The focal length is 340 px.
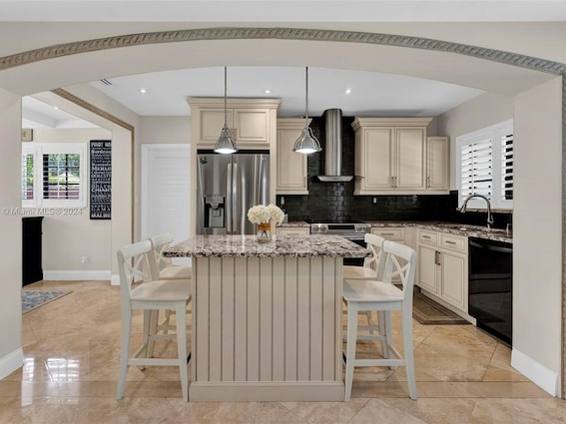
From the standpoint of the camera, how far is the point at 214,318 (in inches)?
82.7

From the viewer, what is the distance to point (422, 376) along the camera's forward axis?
245 cm

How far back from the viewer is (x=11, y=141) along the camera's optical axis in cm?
240

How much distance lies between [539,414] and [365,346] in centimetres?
118

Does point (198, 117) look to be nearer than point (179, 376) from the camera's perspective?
No

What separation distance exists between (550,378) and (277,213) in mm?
2071

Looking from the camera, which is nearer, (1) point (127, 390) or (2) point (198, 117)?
(1) point (127, 390)

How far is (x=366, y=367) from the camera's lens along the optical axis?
2.59 metres

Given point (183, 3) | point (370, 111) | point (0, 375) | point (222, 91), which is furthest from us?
point (370, 111)

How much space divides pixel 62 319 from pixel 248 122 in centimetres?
301

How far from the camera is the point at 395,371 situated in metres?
2.51

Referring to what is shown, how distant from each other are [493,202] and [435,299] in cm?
132

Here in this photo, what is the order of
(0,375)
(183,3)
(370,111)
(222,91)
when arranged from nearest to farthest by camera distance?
(183,3) < (0,375) < (222,91) < (370,111)

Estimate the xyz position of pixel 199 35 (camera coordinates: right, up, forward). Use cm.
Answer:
(-51, 108, 208)

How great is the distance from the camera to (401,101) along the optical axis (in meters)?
4.51

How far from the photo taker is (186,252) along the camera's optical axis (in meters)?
1.98

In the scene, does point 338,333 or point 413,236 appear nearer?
point 338,333

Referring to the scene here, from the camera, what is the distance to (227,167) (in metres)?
4.20

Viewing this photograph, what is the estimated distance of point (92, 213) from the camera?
5.14m

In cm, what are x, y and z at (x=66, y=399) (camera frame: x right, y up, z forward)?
(-135, -117, 211)

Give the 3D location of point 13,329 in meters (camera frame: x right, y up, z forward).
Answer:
(-1.95, -0.85, 2.43)

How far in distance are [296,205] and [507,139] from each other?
8.97 ft

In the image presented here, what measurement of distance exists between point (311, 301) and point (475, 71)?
1.87 meters
